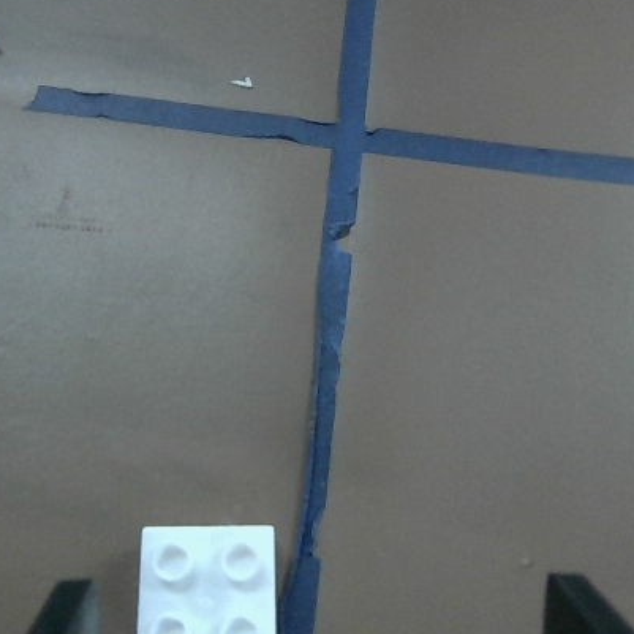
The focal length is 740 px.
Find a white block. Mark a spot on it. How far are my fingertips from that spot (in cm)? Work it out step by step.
Where the fingertips would meet: at (316, 595), depth ≈ 16.0 cm
White block: at (207, 576), depth ≈ 17.0 cm
Ahead = object depth - fingertip depth = 17.0 - 16.0 = 1.0 cm
Right of the fingertips ≈ -2.4 cm
Down from the fingertips ≈ -0.1 cm
Total distance = √(ahead² + right² + down²) = √(1.0² + (-2.4)² + (-0.1)²) = 2.6 cm
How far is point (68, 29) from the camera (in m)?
0.253
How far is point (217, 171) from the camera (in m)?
0.233
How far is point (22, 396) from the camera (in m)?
0.207
